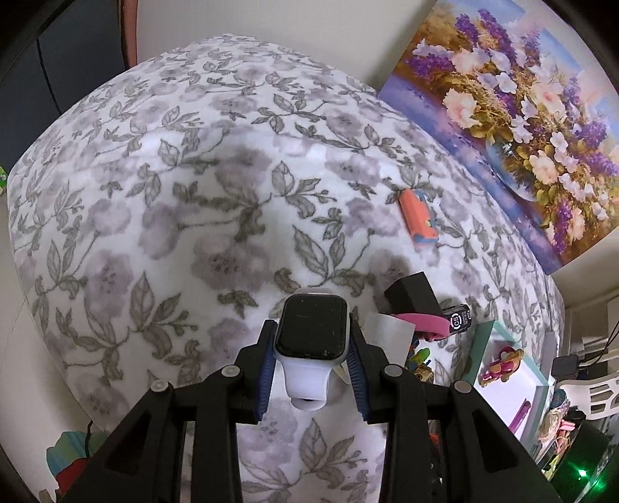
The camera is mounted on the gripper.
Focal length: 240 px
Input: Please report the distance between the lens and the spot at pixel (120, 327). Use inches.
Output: 6.4
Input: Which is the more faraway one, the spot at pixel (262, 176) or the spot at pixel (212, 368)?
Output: spot at pixel (262, 176)
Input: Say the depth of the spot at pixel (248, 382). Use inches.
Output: 2.9
